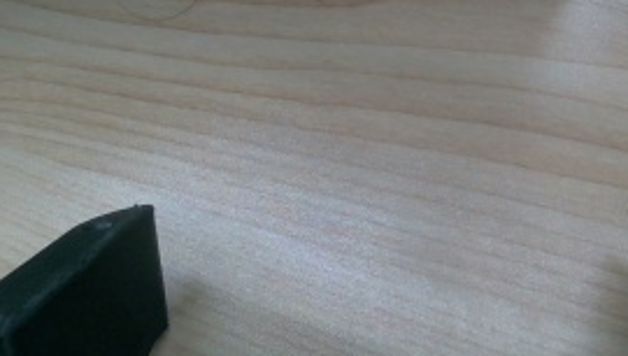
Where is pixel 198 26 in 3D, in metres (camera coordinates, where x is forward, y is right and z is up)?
(0.135, -0.029, 0.039)

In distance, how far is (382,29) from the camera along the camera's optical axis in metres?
0.129

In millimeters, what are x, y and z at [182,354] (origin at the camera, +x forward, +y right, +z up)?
(96, -24, -33)

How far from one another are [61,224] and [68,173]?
0.041 ft

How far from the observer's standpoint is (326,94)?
4.75 inches

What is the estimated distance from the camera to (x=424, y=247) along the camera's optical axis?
100 mm

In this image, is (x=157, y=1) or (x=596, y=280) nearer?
(x=596, y=280)

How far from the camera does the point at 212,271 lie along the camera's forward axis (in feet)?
0.338

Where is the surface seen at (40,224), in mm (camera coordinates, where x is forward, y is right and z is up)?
(112, -57, -10)

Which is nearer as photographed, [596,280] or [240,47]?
[596,280]

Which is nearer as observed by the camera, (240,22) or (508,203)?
(508,203)

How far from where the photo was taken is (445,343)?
91mm

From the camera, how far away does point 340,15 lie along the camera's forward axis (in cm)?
13.2

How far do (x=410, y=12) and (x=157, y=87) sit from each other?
0.217ft

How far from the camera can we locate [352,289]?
0.321 ft

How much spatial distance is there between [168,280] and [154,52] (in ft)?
0.198

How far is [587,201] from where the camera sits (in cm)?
10.1

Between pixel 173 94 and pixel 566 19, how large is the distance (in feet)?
0.328

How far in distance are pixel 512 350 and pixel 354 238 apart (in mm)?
37

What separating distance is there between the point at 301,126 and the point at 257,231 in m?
0.027

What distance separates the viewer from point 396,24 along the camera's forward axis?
129mm
